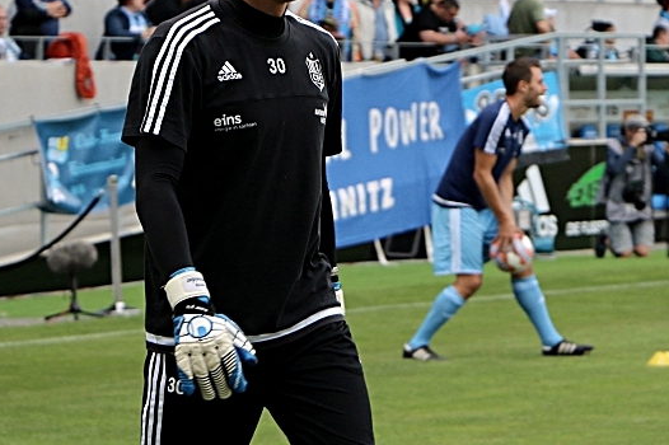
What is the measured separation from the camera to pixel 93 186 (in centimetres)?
1910

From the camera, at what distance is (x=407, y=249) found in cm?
2294

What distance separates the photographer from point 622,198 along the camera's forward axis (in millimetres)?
23635

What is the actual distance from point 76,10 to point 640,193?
7.25 m

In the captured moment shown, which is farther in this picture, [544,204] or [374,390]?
[544,204]

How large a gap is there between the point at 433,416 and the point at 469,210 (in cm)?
273

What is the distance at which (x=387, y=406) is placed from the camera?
38.8 ft

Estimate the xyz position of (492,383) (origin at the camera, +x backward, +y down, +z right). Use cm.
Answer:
(-1278, 108, 106)

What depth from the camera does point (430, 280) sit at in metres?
20.5

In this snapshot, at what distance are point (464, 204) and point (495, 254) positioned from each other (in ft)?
2.03

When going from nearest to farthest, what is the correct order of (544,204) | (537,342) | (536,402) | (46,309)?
(536,402), (537,342), (46,309), (544,204)

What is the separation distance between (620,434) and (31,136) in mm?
10631

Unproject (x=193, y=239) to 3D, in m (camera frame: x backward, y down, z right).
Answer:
(-5.51, 0.05, -0.40)

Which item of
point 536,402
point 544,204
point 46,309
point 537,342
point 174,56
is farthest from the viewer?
point 544,204

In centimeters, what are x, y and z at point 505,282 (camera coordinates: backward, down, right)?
(-2055, 65, 185)

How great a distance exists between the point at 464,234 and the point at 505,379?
135 centimetres

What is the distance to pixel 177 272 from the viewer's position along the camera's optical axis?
5.27 m

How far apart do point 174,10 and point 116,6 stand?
1257mm

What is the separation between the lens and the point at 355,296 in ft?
62.2

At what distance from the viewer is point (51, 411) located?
12.0 m

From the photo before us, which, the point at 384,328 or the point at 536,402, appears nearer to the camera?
the point at 536,402

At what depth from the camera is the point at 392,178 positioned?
2162 centimetres

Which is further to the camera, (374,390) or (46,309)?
(46,309)
